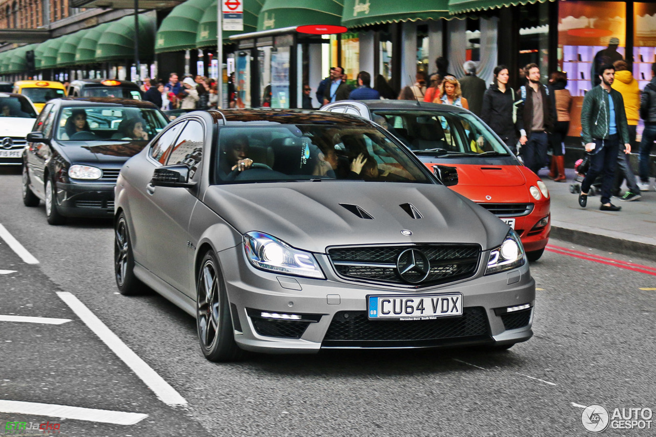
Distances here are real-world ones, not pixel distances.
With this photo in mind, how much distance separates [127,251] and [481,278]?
3165 mm

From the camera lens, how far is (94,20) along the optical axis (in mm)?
57656

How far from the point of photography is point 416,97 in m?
17.1

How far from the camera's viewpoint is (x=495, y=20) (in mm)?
20297

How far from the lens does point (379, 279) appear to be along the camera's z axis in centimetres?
487

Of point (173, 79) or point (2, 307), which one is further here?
point (173, 79)

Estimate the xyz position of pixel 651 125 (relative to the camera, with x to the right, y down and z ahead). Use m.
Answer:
(4.81, -1.38, 14.14)

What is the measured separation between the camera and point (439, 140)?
1034 cm

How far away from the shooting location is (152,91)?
84.3ft

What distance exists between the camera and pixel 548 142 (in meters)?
16.7

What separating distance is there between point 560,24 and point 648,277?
10.9 meters

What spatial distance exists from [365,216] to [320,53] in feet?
73.0

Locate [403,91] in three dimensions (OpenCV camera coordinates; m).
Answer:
(1.39, -2.33, 17.52)

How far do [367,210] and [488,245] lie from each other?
689 mm

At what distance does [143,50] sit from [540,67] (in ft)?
101

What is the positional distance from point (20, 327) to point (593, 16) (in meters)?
14.5

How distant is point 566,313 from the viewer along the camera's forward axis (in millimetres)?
6871

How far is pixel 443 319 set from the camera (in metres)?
4.96

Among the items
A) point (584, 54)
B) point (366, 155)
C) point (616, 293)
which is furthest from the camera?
point (584, 54)

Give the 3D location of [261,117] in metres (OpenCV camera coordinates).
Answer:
(-0.45, -0.69, 6.46)

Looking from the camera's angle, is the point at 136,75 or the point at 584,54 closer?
the point at 584,54

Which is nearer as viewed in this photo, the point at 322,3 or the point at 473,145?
the point at 473,145

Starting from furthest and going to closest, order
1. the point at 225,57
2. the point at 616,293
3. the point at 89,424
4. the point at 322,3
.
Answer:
the point at 225,57 → the point at 322,3 → the point at 616,293 → the point at 89,424
